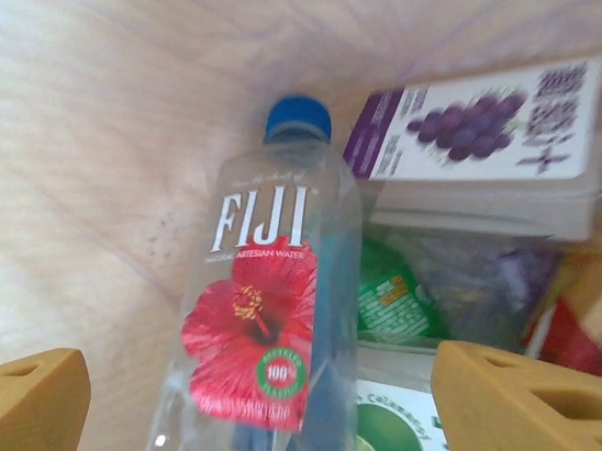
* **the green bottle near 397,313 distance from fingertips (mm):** 126
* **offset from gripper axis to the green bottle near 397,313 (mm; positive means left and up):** (-66, -60)
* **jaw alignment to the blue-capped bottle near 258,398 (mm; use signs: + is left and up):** (-1, -21)
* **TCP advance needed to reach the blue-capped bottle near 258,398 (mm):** 8
